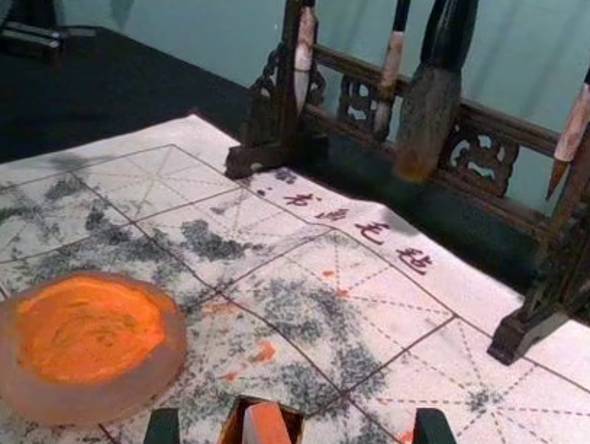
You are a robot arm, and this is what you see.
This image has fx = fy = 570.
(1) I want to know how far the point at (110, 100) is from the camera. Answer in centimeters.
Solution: 59.2 cm
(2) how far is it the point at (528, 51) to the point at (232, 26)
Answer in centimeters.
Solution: 35.0 cm
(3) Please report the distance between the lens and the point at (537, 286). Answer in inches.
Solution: 11.4 in
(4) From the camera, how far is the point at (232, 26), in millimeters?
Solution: 660 mm
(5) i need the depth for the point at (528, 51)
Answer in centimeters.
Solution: 42.8 cm
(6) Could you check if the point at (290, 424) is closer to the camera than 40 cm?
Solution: Yes
